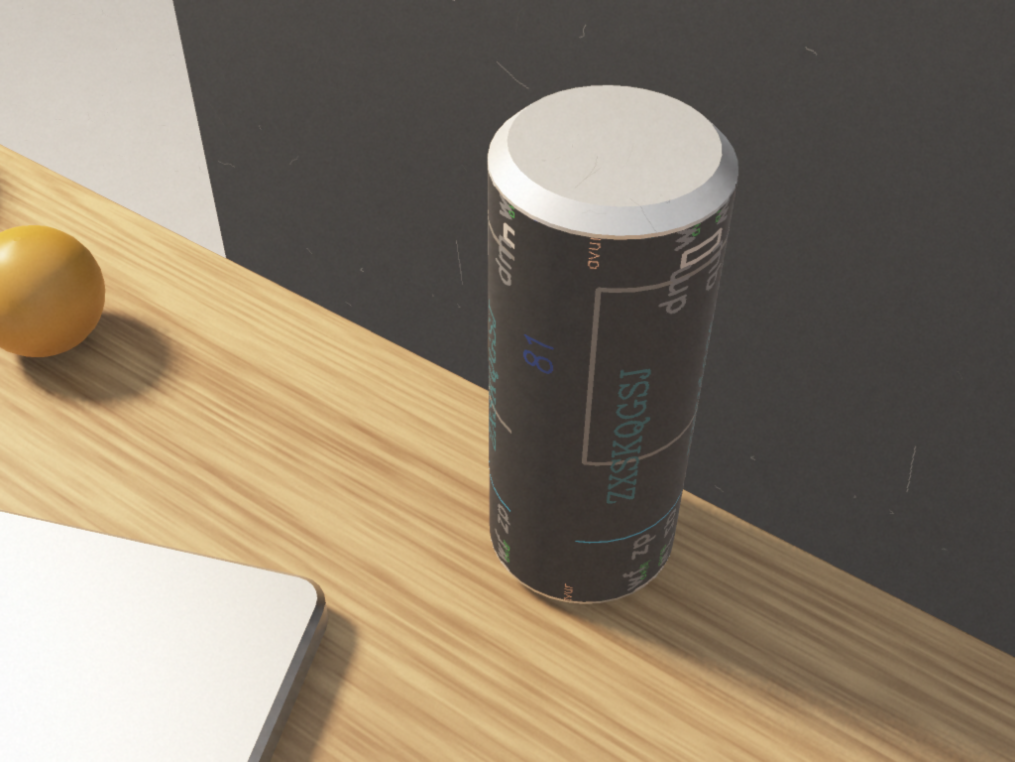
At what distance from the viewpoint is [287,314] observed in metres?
0.408

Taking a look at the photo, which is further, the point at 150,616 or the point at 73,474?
the point at 73,474

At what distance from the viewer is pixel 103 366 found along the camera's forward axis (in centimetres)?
38.9

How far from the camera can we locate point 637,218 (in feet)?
0.756

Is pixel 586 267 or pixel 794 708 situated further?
pixel 794 708

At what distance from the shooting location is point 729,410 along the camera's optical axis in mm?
813

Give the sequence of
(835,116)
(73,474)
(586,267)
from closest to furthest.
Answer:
(586,267)
(73,474)
(835,116)

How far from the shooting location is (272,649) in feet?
0.982

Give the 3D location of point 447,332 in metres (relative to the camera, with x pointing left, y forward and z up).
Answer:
(0.049, 0.952, 0.039)

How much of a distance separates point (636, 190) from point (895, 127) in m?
0.429

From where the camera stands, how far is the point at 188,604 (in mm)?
309

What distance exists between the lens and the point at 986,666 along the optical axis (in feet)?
1.021

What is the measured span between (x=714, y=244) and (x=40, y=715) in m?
0.196

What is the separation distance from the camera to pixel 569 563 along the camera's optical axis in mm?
307

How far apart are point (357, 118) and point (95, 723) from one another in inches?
25.15

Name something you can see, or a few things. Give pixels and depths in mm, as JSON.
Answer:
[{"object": "can", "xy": [599, 330], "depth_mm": 248}]

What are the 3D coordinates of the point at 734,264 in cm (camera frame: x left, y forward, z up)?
(-14.2, 73.2, 7.3)

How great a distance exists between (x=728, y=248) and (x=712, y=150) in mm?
494
